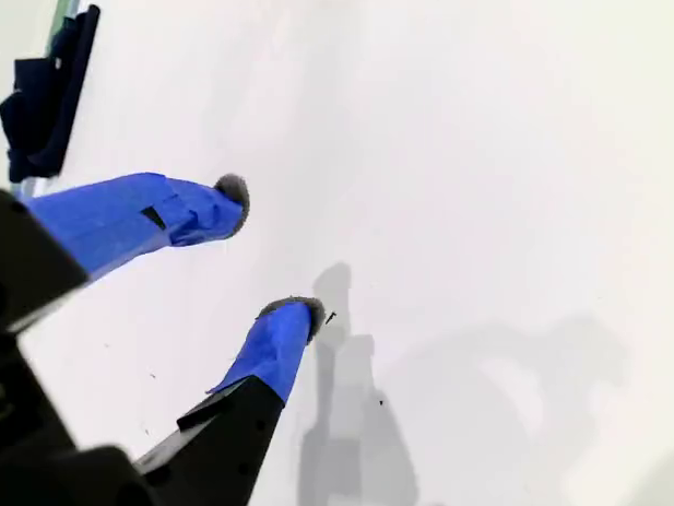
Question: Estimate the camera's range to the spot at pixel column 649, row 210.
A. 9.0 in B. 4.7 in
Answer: B. 4.7 in

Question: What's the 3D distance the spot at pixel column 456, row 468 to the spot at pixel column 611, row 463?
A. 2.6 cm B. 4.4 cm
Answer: B. 4.4 cm

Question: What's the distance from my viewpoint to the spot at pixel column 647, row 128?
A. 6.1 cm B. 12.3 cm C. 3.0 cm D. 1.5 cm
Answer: B. 12.3 cm

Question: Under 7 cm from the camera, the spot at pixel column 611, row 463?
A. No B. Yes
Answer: A. No

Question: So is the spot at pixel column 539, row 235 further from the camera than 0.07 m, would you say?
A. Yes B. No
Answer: A. Yes

